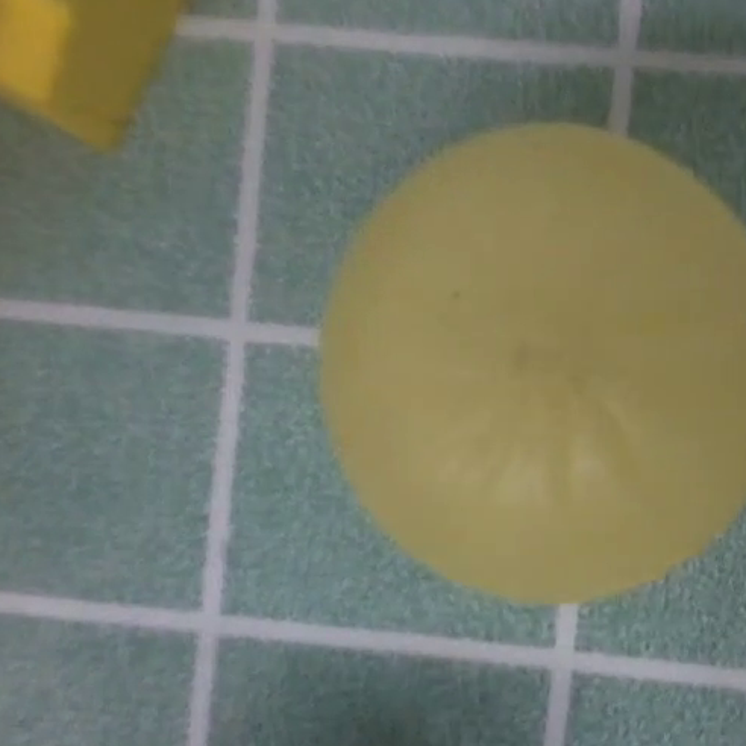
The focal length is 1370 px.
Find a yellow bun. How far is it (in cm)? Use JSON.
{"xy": [560, 343], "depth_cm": 14.6}
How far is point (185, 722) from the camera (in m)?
0.19
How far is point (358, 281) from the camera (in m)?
0.15
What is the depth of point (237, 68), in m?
0.19
